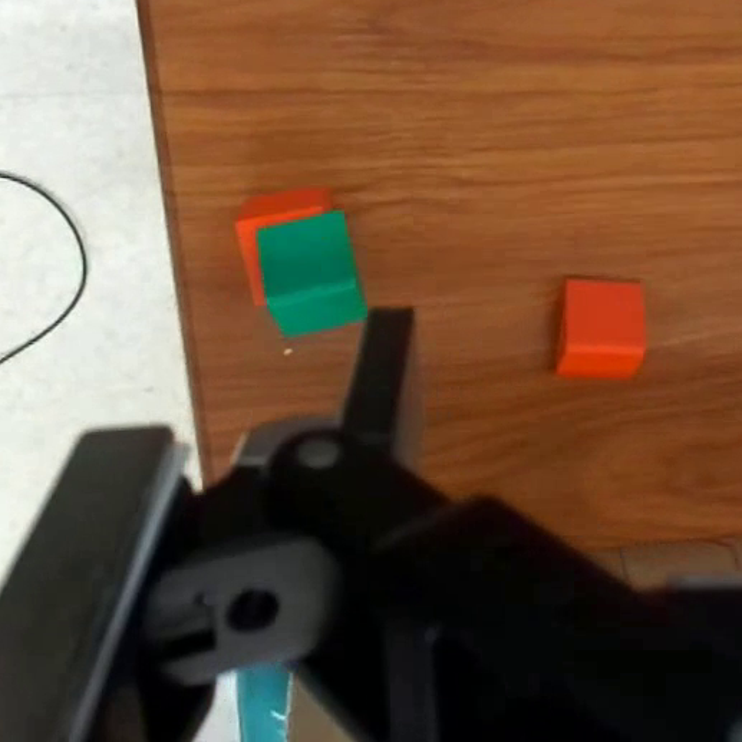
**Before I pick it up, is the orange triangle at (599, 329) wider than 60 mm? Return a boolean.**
False

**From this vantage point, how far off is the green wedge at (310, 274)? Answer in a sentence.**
The range from the camera to the green wedge at (310, 274) is 339 mm.

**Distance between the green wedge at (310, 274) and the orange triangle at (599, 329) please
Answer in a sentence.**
Taking depth into account, the green wedge at (310, 274) and the orange triangle at (599, 329) are 108 mm apart.

